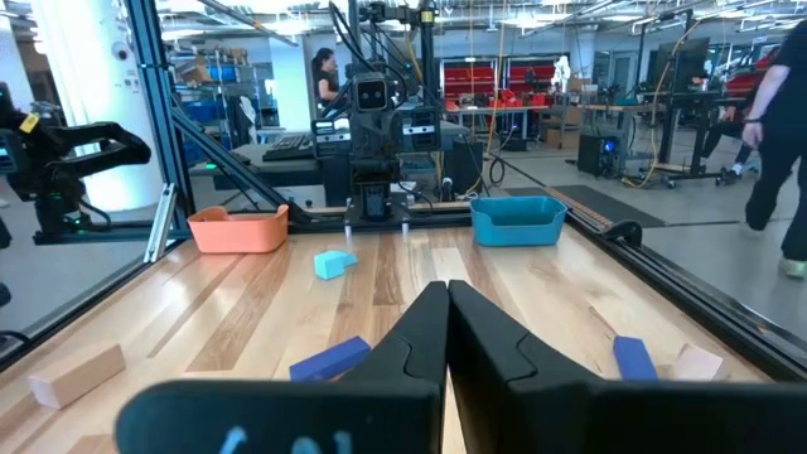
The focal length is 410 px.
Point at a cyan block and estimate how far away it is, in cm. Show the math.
Pixel: (332, 260)
Opposite edges: (315, 269), (355, 256)
Size in the image = sqrt((355 - 315)^2 + (269 - 256)^2) = 42 px
Real size ≈ 6.6 cm
Depth = focal length * real size / size in the image = 410 * 6.6 / 42 = 64.4 cm
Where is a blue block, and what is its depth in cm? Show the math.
Pixel: (637, 370)
Opposite edges: (618, 365), (649, 354)
Size in the image = sqrt((649 - 618)^2 + (365 - 354)^2) = 33 px
Real size ≈ 3.1 cm
Depth = focal length * real size / size in the image = 410 * 3.1 / 33 = 38.5 cm
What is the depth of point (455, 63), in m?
3.896
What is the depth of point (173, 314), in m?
0.503
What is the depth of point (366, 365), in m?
0.062
